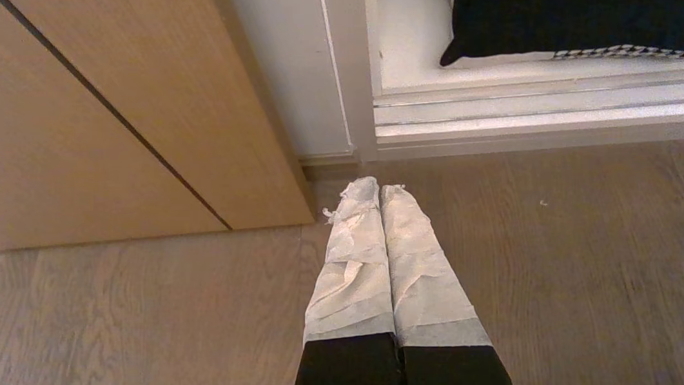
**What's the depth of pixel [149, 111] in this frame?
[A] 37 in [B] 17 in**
B

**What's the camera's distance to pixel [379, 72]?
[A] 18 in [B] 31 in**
B

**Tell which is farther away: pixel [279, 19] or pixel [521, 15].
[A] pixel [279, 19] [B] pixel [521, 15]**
B

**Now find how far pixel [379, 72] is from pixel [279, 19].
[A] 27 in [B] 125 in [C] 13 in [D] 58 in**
C

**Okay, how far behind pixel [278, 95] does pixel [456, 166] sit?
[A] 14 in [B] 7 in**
B

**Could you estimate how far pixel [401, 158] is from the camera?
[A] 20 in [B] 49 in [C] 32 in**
C

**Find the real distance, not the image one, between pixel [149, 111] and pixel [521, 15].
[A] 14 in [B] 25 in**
B

